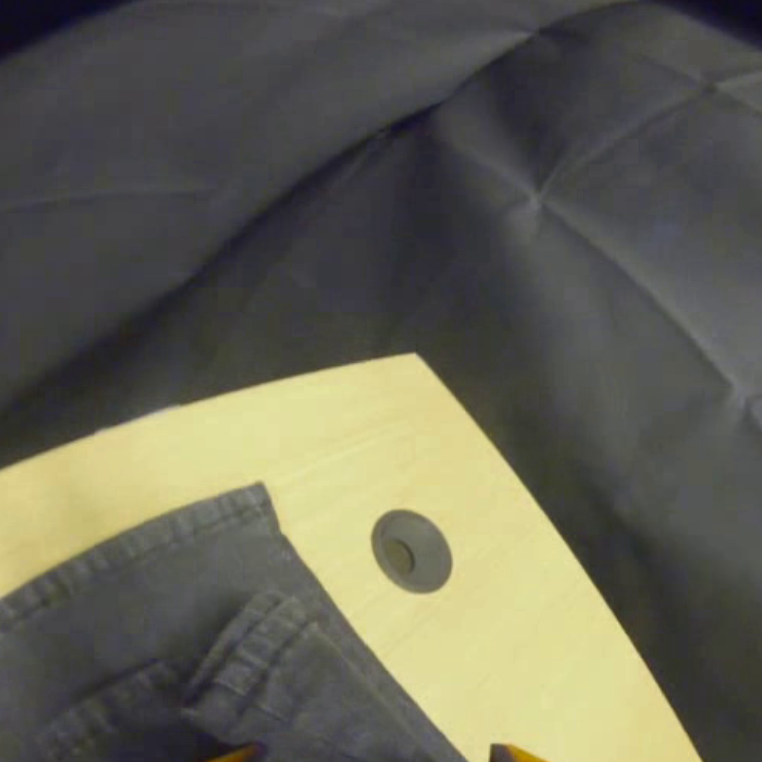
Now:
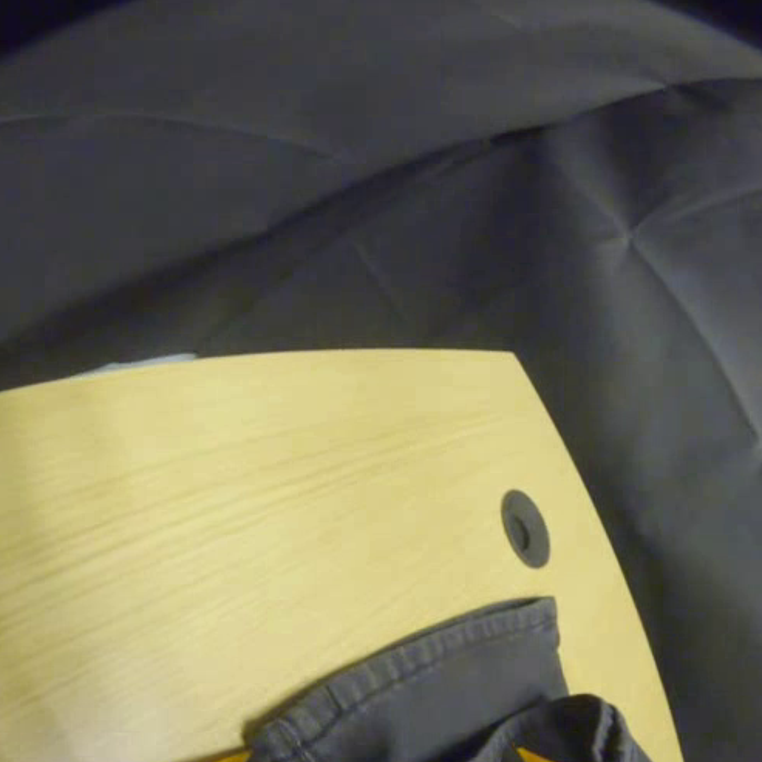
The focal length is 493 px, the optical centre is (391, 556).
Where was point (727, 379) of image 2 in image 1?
[680, 327]
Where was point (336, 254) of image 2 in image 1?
[274, 282]
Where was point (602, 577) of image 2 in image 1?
[553, 579]
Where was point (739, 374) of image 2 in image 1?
[692, 319]
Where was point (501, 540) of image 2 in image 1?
[382, 563]
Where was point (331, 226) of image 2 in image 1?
[259, 257]
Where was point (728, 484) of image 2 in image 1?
[708, 446]
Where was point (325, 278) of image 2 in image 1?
[271, 309]
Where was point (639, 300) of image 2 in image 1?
[566, 263]
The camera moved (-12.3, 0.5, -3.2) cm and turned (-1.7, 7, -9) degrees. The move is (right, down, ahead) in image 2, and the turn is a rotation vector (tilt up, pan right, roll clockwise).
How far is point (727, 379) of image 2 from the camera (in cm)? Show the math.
Same point in image 1: (680, 327)
Lens distortion: too large to triangulate
Depth by eye ≈ 50.2 cm
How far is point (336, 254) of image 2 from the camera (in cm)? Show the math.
Same point in image 1: (274, 282)
Lens distortion: too large to triangulate
Depth by eye ≈ 84.9 cm
